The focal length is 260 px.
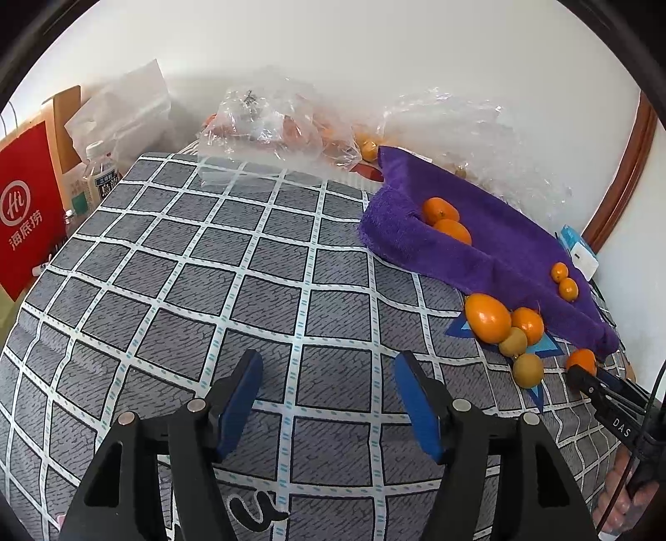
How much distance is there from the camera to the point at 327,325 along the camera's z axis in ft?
0.468

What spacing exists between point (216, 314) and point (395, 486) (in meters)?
0.127

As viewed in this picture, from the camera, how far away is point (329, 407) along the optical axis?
113mm

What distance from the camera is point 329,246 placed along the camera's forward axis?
0.620ft

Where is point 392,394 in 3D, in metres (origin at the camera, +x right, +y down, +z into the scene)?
(0.033, 0.055, 0.122)

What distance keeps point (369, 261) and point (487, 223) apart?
0.818ft

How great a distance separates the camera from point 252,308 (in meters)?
0.140

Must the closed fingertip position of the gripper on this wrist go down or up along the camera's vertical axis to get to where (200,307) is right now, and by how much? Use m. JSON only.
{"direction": "up", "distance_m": 0.024}

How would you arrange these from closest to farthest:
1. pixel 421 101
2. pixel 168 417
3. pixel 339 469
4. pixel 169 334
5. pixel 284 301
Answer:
1. pixel 168 417
2. pixel 339 469
3. pixel 169 334
4. pixel 284 301
5. pixel 421 101

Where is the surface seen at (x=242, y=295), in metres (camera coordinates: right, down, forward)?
(-0.051, 0.003, 0.144)

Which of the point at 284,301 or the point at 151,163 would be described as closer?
the point at 284,301

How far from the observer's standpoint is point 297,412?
10.8cm

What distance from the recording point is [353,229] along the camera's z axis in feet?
0.669

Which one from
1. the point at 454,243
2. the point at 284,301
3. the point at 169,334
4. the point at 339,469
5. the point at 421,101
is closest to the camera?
the point at 339,469

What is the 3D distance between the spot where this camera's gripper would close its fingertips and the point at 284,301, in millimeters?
42

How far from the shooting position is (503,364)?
15.6cm

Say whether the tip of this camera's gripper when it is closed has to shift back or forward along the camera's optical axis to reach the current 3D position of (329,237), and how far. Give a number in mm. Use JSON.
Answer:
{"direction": "forward", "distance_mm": 65}

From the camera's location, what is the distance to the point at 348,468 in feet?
0.309

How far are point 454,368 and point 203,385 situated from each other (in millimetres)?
145

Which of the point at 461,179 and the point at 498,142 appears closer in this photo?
the point at 461,179

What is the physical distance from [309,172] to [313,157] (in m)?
0.020

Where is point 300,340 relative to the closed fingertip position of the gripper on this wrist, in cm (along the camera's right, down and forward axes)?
(-1.5, -0.7, 0.4)

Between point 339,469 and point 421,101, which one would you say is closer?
point 339,469

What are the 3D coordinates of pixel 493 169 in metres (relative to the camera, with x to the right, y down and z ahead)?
(0.296, -0.217, 0.356)

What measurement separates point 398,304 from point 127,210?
0.235m

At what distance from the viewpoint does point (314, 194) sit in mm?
228

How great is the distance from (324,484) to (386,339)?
0.088 meters
